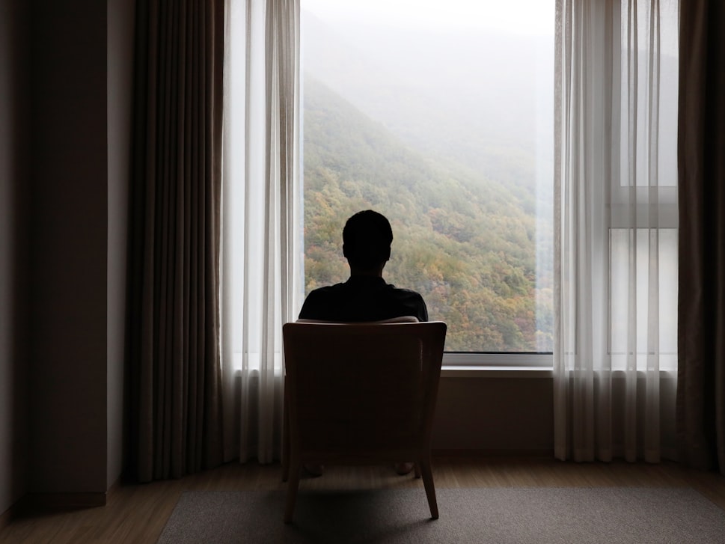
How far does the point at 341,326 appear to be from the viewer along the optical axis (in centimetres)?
198

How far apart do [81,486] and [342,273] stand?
142 centimetres

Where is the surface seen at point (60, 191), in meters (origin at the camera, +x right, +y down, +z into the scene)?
(-1.11, -0.29, 2.25)

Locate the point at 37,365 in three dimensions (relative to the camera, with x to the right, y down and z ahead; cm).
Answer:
(-119, 34, 225)

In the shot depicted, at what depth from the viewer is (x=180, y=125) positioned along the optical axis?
8.50ft

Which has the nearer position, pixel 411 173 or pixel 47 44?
pixel 47 44

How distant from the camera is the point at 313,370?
2023mm

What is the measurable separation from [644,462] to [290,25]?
2.58 m

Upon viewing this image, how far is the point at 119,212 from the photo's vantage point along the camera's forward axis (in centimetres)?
242

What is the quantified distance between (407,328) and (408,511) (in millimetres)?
746

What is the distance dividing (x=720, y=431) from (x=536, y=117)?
1662mm

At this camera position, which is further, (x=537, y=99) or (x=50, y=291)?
(x=537, y=99)

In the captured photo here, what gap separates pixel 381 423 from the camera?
81.6 inches

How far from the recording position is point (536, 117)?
3.01 meters

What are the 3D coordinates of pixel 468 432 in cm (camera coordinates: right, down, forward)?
(51, 76, 291)

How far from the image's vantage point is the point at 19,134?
2.15 metres

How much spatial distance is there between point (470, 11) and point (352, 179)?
3.31ft

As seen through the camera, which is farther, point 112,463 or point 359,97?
point 359,97

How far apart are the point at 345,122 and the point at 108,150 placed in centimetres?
116

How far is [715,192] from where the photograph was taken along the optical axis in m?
2.71

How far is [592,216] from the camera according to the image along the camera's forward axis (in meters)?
2.85
